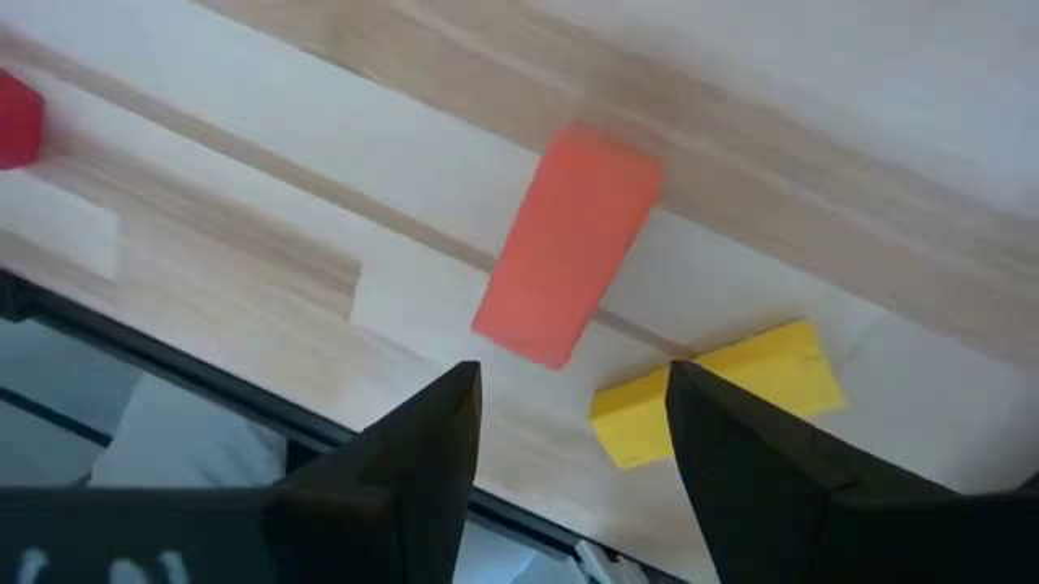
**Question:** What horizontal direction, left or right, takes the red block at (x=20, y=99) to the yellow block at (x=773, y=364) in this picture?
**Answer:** right

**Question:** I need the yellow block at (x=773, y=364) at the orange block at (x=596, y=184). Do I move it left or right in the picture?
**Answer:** left

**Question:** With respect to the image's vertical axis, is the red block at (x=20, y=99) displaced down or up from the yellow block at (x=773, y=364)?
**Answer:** up

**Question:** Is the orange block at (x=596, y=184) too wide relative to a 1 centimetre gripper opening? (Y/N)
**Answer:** Y

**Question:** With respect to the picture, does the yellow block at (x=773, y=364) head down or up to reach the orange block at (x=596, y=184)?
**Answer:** up

